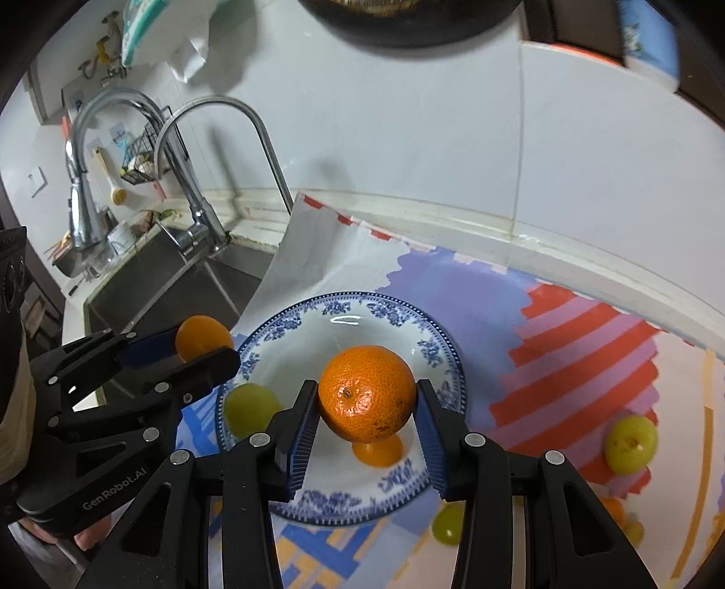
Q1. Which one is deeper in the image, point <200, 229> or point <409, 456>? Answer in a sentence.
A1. Of point <409, 456> and point <200, 229>, the more remote from the camera is point <200, 229>.

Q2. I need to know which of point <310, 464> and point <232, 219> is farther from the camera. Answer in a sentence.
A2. Comparing how far point <310, 464> and point <232, 219> are from the camera, the farther is point <232, 219>.

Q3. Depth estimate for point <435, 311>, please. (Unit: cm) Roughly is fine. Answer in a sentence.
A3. Seen from the camera, point <435, 311> lies at a depth of 27 cm.

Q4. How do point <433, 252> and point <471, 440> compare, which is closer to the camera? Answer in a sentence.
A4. For point <433, 252> versus point <471, 440>, closer to the camera is point <471, 440>.

